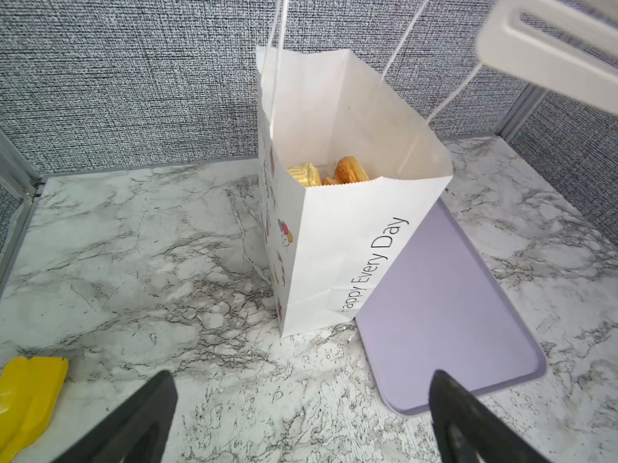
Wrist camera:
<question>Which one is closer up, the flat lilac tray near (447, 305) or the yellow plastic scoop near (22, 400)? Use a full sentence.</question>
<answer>Weighing the flat lilac tray near (447, 305) against the yellow plastic scoop near (22, 400) for camera distance, the nearer is the yellow plastic scoop.</answer>
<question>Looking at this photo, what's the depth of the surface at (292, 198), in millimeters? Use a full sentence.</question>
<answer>The camera sees the surface at (292, 198) at a depth of 182 millimeters.</answer>
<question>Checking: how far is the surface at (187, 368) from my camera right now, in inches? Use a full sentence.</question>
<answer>From the lens, the surface at (187, 368) is about 13.2 inches away.</answer>
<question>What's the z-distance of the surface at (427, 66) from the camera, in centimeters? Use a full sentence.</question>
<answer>The surface at (427, 66) sits 60.3 centimeters from the camera.</answer>
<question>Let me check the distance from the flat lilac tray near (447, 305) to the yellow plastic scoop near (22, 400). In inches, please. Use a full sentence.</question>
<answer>The real-world distance between the flat lilac tray near (447, 305) and the yellow plastic scoop near (22, 400) is approximately 22.9 inches.</answer>
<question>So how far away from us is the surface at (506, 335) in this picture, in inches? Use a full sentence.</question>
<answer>The distance from the camera to the surface at (506, 335) is 16.3 inches.</answer>
